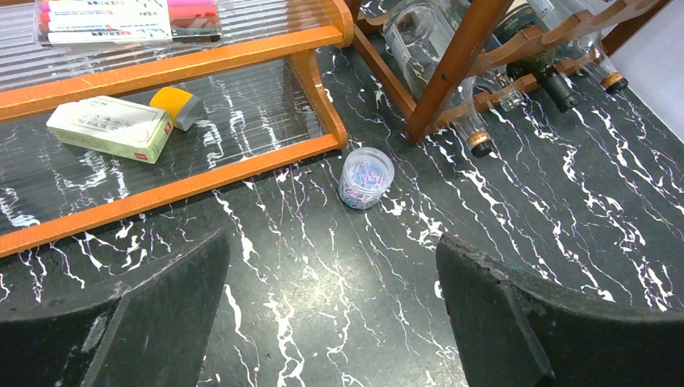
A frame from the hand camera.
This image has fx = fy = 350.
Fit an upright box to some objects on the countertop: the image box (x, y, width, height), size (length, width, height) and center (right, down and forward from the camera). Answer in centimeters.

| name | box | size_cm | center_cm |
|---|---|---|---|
| clear plastic cup | [338, 148, 56, 62] | [6.0, 5.6, 5.6] | [2.5, -1.2, 42.5] |

